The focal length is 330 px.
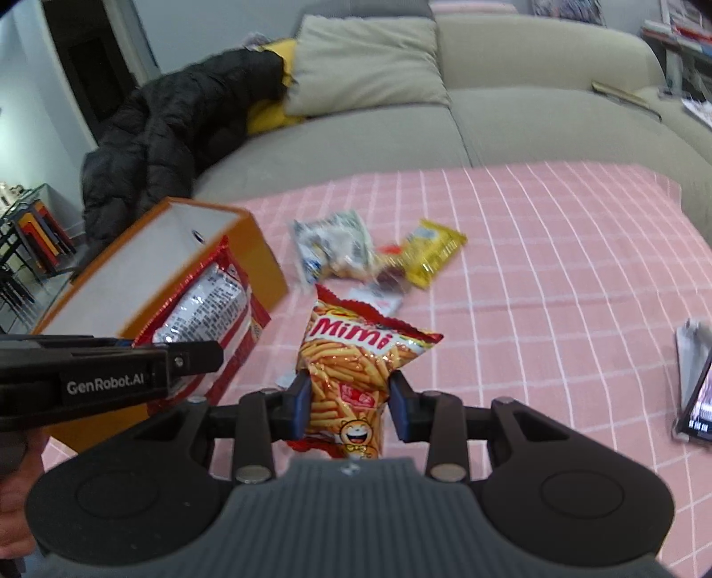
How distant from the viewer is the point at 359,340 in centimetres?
14.2

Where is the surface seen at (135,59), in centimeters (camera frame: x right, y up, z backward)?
(-184.1, 203.8, -181.2)

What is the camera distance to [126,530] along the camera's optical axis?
1.35 inches

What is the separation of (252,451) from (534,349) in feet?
0.898

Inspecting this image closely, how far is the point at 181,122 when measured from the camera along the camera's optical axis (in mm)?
643

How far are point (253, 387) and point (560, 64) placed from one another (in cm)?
130.7

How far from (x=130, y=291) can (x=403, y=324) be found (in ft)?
1.458

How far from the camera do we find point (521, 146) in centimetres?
53.7

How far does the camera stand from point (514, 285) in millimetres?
319

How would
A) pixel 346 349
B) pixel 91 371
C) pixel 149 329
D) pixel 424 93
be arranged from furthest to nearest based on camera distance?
pixel 424 93
pixel 149 329
pixel 346 349
pixel 91 371

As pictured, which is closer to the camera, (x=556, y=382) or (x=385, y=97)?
(x=556, y=382)

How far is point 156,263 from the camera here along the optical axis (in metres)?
0.441

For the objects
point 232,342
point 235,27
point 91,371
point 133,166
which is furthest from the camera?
point 235,27

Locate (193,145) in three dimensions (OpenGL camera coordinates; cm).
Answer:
(-43.2, 41.8, -76.5)

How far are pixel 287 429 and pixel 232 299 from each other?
12.6 centimetres

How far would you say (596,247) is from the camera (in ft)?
1.058

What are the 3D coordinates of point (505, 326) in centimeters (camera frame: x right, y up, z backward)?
(14.5, -2.6, -29.0)

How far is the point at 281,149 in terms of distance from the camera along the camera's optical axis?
0.745 meters

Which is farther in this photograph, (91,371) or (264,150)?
(264,150)

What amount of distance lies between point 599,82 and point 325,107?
0.945 meters

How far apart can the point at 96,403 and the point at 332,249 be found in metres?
0.306

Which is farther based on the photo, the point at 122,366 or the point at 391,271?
the point at 391,271

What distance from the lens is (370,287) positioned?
36.2 centimetres
